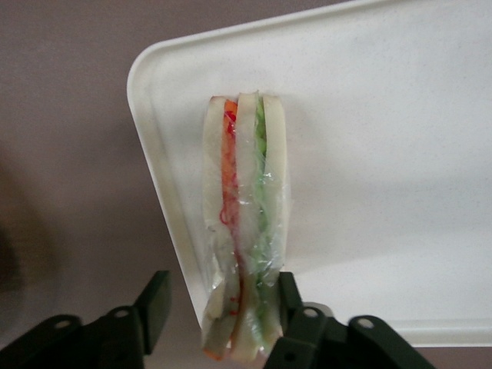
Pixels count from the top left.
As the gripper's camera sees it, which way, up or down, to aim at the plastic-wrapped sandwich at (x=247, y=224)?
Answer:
Needs to go up.
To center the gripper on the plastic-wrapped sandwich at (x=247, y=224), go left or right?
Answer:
Right, judging by the image.
